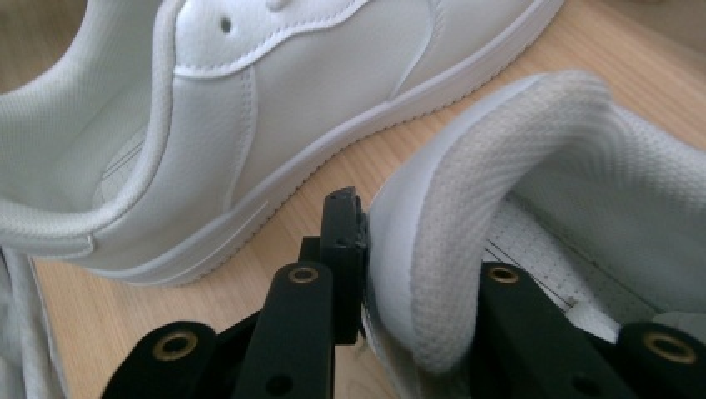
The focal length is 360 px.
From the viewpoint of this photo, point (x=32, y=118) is 5.4 inches away.
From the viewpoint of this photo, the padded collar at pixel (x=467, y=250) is 2.6 inches away.
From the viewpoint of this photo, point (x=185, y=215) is 5.1 inches away.
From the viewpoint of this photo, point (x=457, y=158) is 2.5 inches away.
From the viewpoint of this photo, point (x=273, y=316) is 2.4 inches away.
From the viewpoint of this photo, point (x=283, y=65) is 4.3 inches away.
